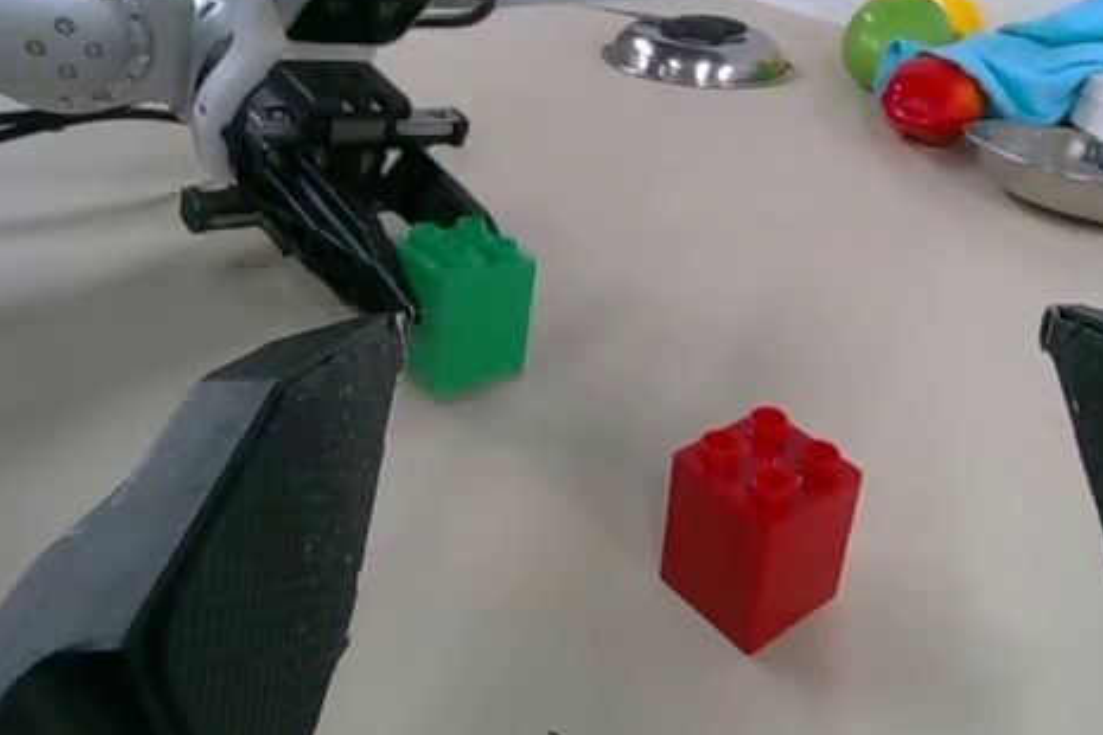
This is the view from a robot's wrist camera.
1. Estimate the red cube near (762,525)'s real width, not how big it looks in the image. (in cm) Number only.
5
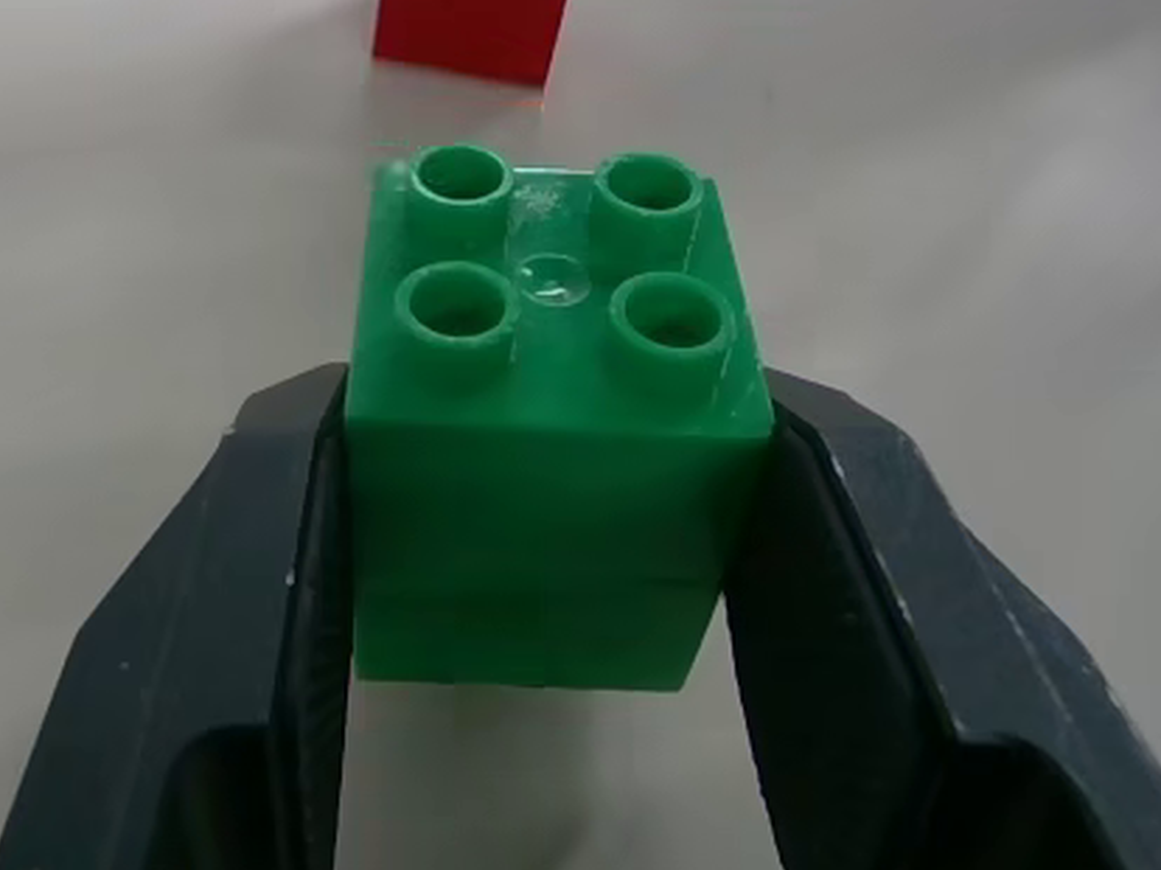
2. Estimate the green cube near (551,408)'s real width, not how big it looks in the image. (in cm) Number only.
3
